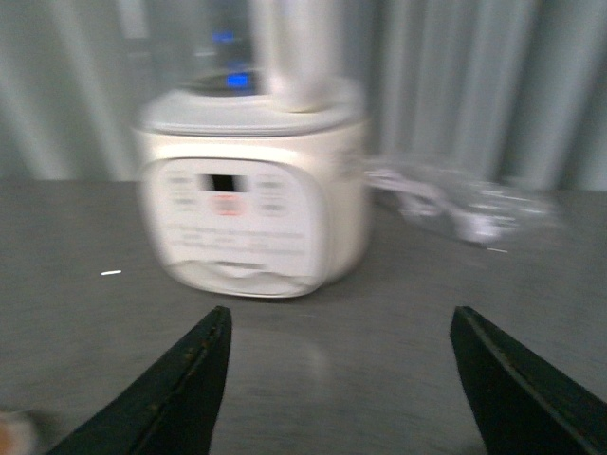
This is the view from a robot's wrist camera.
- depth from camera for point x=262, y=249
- 12.0 inches
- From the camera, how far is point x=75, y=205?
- 22.8 inches
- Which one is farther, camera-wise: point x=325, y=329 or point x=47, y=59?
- point x=47, y=59
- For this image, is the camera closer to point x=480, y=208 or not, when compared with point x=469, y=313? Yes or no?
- no
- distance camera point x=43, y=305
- 15.3 inches
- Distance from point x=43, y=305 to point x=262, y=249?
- 10.2 inches
